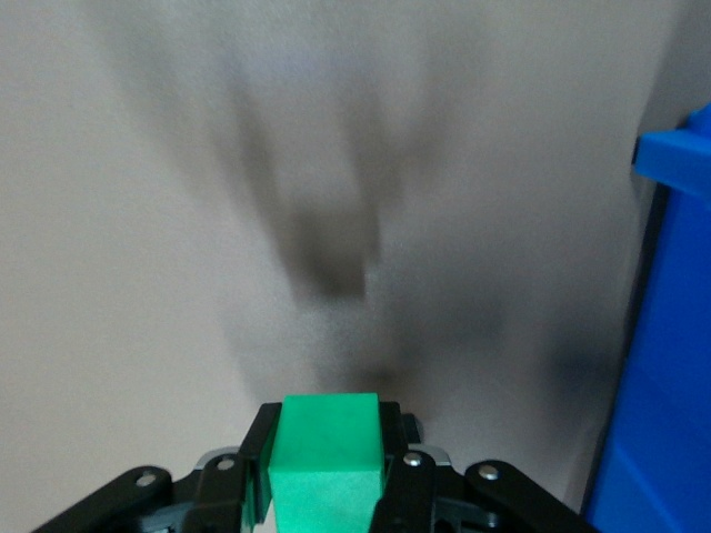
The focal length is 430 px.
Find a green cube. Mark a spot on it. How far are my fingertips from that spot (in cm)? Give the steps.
Where the fingertips would meet: pixel (330, 424), depth: about 16.4 cm
Green cube: pixel (327, 455), depth: about 13.1 cm
Ahead = object depth - fingertip depth = 13.1 - 16.4 = -3.3 cm
Right of the fingertips: about 0.1 cm
Down from the fingertips: about -0.2 cm
Total distance = sqrt(ahead^2 + right^2 + down^2) = sqrt((-3.3)^2 + 0.1^2 + (-0.2)^2) = 3.3 cm
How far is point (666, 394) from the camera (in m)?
0.208
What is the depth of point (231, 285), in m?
0.202
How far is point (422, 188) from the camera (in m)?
0.187
